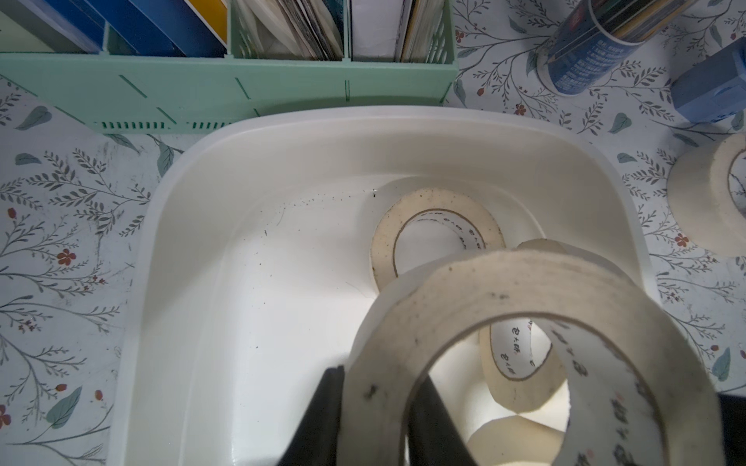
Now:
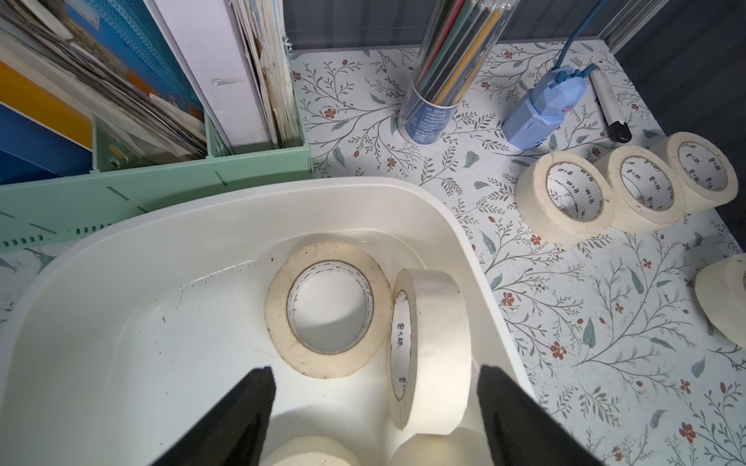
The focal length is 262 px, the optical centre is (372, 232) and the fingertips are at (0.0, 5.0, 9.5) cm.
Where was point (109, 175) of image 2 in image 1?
[242, 63]
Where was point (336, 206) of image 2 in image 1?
[473, 148]
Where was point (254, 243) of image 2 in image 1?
[363, 173]
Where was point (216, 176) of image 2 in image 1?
[344, 86]
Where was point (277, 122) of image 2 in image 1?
[409, 34]
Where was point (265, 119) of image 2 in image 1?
[401, 26]
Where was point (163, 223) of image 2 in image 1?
[293, 129]
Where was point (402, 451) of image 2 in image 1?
[494, 427]
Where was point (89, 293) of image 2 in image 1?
[212, 191]
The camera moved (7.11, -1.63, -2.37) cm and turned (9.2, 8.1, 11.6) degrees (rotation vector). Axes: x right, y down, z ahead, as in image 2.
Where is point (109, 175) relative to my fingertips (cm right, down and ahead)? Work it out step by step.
Same point in image 1: (242, 63)
Lens distortion: small
Corrected for the turn = (242, 63) rotated by (-9.2, -8.1, -11.6) degrees = (177, 138)
Shift in x = 177 - 109 = 68 px
Pixels from centre = 177 - 372 = -195 px
Depth = (focal length * move right - pixels from centre * move ahead) / shift = (262 * 7.11 - (-195) * (-2.37)) / 68 = (1862.82 - 462.15) / 68 = 1400.67 / 68 = 20.6 cm
Right of the camera ≈ -20.8 cm
Down from the camera ≈ -4.2 cm
Offset = (right, down, depth) - fingertips = (-20.8, -4.2, 20.6) - (0.0, 5.0, 9.5) = (-20.8, -9.2, 11.1) cm
Between the fingers? no
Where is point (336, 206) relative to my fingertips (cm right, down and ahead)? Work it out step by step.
Same point in image 1: (473, 148)
Lens distortion: small
Corrected for the turn = (473, 148) rotated by (-9.2, -8.1, -11.6) degrees = (416, 181)
Shift in x = 416 - 336 = 80 px
Pixels from centre = 416 - 372 = 44 px
Depth = (focal length * move right - pixels from centre * move ahead) / shift = (262 * 7.11 - 44 * (-2.37)) / 80 = (1862.82 - (-104.28)) / 80 = 1967.1 / 80 = 24.6 cm
Right of the camera = (x - centre x) * depth / focal length = (336 - 372) * 24.6 / 262 = -3.4 cm
Down from the camera = (y - centre y) * depth / focal length = (206 - 232) * 24.6 / 262 = -2.4 cm
Offset = (right, down, depth) - fingertips = (-3.4, -2.4, 24.6) - (0.0, 5.0, 9.5) = (-3.4, -7.4, 15.1) cm
Between the fingers? no
